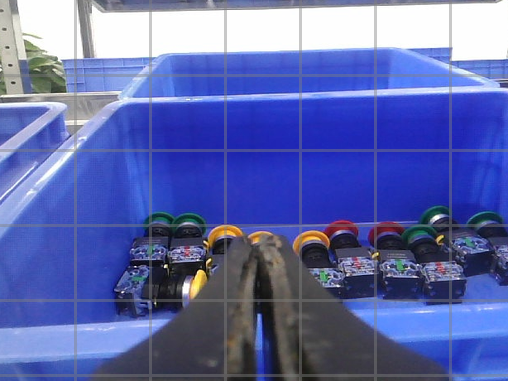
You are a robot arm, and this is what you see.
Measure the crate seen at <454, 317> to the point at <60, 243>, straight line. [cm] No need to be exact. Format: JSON {"answer_cm": 23}
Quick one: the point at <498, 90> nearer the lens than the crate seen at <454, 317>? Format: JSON {"answer": false}
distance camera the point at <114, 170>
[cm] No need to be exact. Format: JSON {"answer_cm": 38}
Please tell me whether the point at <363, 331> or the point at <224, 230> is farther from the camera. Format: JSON {"answer": "point at <224, 230>"}
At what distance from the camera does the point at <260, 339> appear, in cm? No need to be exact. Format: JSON {"answer_cm": 13}
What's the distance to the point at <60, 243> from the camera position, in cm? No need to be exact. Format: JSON {"answer_cm": 27}
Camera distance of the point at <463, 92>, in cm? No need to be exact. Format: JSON {"answer_cm": 42}
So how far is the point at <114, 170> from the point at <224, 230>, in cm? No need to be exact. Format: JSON {"answer_cm": 13}
